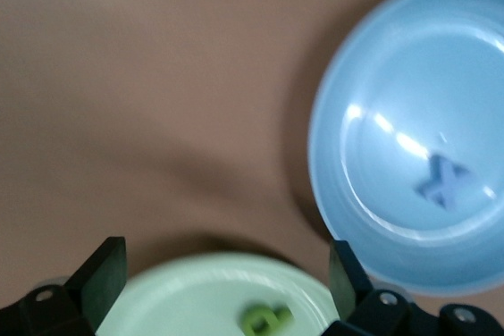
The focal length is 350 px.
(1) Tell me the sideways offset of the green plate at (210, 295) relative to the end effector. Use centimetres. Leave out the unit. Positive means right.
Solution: -1.6
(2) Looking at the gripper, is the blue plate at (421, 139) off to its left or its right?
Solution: right
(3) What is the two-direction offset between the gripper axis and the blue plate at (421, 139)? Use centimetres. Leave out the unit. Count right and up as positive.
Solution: [12.3, 4.7]
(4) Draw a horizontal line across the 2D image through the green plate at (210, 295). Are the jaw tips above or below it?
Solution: above
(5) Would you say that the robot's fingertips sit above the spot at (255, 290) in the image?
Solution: yes
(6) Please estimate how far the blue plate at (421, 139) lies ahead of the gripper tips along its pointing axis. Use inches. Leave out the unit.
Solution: 2.7
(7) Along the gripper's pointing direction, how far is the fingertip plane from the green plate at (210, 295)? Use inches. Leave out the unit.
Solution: 2.3
